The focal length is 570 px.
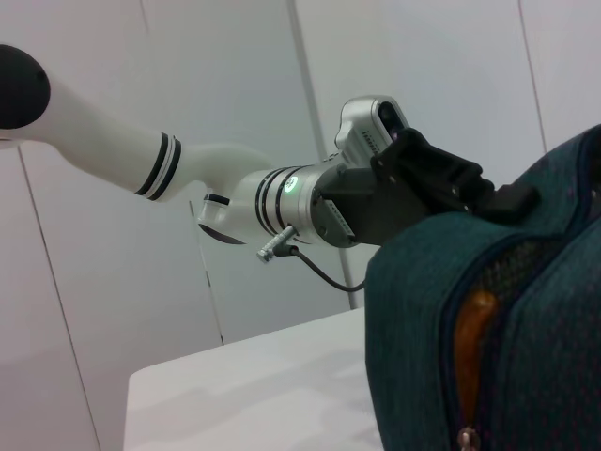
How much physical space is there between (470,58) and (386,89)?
0.924 feet

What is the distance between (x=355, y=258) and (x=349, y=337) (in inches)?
31.19

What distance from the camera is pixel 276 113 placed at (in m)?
1.49

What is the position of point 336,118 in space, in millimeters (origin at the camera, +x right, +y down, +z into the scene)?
(73, -266, 1395)

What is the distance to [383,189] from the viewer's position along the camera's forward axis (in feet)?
1.11

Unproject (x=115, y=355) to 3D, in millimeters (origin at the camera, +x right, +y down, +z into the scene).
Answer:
(-478, 322, 1435)

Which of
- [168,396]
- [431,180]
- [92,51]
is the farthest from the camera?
[92,51]

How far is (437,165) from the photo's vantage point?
0.32m

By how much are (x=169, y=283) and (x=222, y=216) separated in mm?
1025

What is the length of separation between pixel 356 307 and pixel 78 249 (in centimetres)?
73.2

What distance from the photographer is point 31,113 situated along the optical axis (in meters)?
0.41

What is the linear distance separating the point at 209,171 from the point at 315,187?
0.407ft

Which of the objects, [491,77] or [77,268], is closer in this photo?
[491,77]

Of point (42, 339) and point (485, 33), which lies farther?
point (42, 339)

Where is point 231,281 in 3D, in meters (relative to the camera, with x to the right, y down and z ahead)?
(-0.198, 0.143, 1.497)

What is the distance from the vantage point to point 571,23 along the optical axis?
64.2 centimetres

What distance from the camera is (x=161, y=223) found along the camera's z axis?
1.43 metres

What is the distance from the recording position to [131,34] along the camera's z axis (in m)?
1.39

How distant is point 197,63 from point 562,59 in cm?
97.6

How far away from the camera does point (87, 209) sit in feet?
4.55

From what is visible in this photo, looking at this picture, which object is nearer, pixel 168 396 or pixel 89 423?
pixel 168 396

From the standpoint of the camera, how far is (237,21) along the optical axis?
1442 millimetres

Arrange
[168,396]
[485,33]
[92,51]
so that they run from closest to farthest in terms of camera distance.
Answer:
[168,396] < [485,33] < [92,51]
